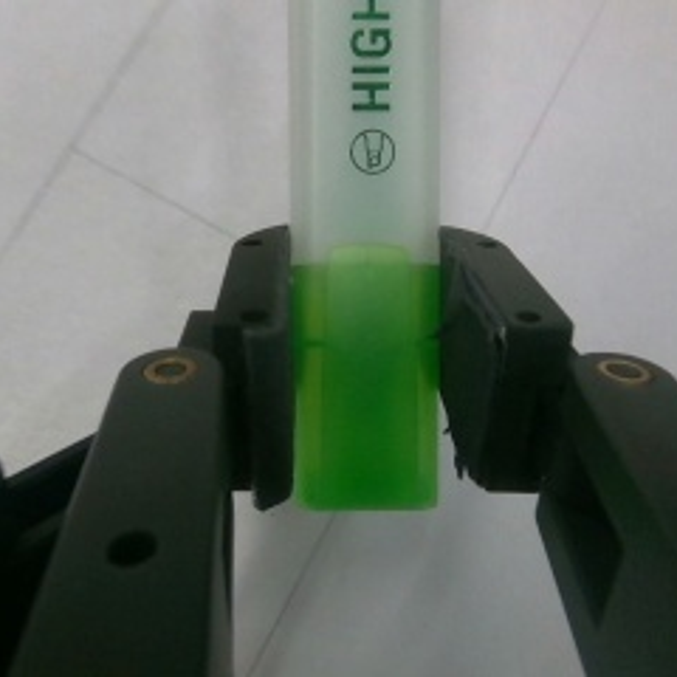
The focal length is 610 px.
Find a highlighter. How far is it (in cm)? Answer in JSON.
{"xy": [368, 212], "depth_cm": 9.1}
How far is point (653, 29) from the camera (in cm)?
14.5
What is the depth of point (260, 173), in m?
0.140
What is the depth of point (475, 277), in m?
0.089
